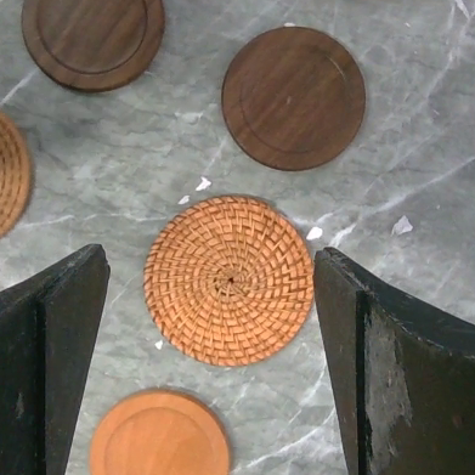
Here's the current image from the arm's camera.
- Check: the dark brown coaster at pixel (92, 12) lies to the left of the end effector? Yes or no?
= yes
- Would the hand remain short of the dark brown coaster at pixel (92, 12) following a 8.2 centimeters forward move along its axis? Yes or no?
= yes
